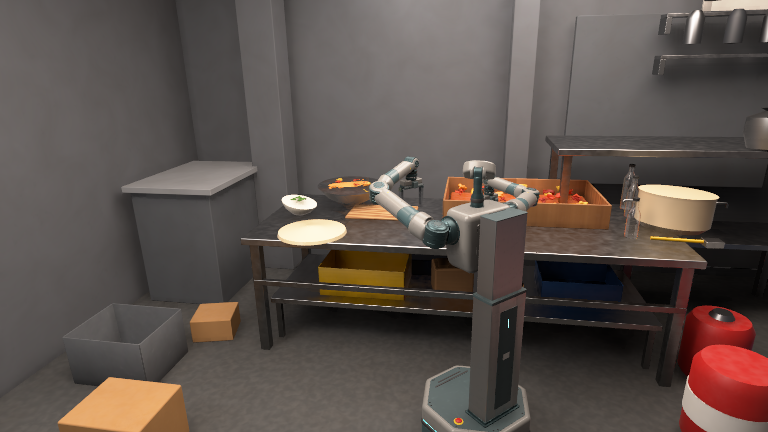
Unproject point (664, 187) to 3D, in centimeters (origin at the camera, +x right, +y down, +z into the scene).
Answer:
(190.4, -19.3, 319.9)

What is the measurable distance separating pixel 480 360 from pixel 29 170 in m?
3.088

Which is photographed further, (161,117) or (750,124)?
(161,117)

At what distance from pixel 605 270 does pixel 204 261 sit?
3.168 m

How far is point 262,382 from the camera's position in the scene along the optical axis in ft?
10.062

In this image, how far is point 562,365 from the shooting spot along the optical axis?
125.19 inches

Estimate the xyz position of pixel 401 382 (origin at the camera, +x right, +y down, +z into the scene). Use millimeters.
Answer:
(113, 1075, 3042)

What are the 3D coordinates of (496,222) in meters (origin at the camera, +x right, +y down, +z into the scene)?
(0.481, 0.028, 2.015)

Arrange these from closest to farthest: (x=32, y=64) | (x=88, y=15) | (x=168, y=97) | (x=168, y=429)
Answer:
(x=168, y=429)
(x=32, y=64)
(x=88, y=15)
(x=168, y=97)

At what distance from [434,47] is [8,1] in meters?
3.099

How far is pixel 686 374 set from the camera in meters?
3.018

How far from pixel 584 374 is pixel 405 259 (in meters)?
1.461

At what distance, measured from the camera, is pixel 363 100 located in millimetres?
4528

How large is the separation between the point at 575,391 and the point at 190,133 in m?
4.216

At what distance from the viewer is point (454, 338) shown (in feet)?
11.519

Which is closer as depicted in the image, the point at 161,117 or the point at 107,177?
the point at 107,177

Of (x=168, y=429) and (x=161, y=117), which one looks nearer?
(x=168, y=429)

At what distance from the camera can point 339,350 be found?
133.53 inches

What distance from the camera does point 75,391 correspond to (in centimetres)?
301.5

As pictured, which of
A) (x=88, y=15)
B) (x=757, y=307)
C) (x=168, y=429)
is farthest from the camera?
(x=757, y=307)

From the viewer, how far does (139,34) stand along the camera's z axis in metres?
4.078

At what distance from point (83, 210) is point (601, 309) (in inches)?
149.67

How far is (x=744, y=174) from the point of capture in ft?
13.196
